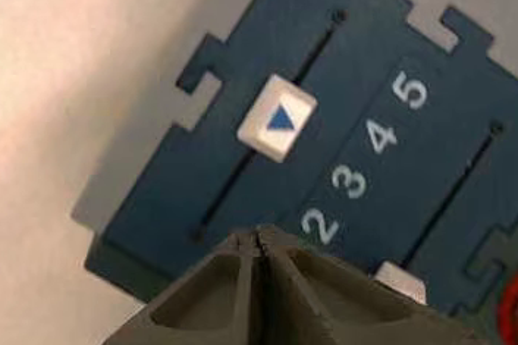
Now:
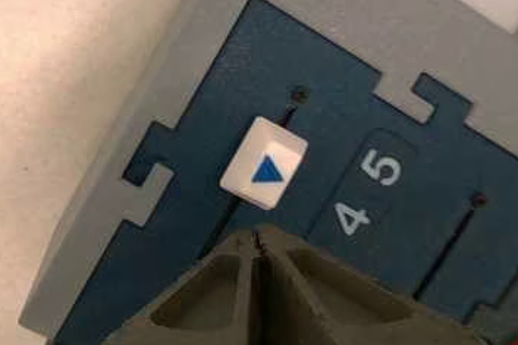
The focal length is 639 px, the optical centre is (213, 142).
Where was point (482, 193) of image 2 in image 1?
[500, 121]
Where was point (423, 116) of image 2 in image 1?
[449, 46]
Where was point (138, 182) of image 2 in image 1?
[189, 90]
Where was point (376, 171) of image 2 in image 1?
[405, 92]
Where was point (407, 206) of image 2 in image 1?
[431, 128]
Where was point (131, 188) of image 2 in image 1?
[182, 95]
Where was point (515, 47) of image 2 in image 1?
out of view
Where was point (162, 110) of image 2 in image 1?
[215, 24]
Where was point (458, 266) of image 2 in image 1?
[477, 190]
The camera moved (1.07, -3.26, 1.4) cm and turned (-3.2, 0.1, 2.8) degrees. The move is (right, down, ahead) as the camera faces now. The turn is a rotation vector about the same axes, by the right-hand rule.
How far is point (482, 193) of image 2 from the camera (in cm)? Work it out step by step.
Match in image 1: (500, 121)
Lens distortion: small
Without the rotation = (500, 121) rotated by (3.2, -0.1, -2.8) degrees = (498, 71)
Disparity in y = 71 − 193 = -122 px
Pixels from centre = 71 − 142 = -71 px
Depth = (focal length × move down − pixels from centre × move ahead) ÷ disparity = (639 × (-3.26) − (-71) × 1.4) ÷ (-122) = (-2083.14 − (-99.4)) ÷ (-122) = -1983.74 ÷ (-122) = 16.3 cm
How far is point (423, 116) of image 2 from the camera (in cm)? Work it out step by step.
Match in image 1: (449, 46)
Lens distortion: small
Without the rotation = (449, 46) rotated by (3.2, -0.1, -2.8) degrees = (444, -2)
Disparity in y = -2 − 116 = -118 px
Pixels from centre = -2 − 142 = -144 px
Depth = (focal length × move down − pixels from centre × move ahead) ÷ disparity = (639 × (-3.26) − (-144) × 1.4) ÷ (-118) = (-2083.14 − (-201.6)) ÷ (-118) = -1881.54 ÷ (-118) = 15.9 cm
